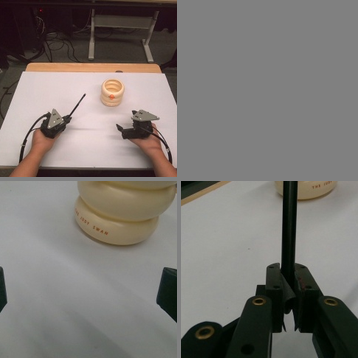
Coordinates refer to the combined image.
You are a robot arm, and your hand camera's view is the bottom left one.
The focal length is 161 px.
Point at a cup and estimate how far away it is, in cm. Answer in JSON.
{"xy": [124, 214], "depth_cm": 14.9}
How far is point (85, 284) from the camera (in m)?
0.15
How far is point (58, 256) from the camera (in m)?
0.17
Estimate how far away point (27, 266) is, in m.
0.16
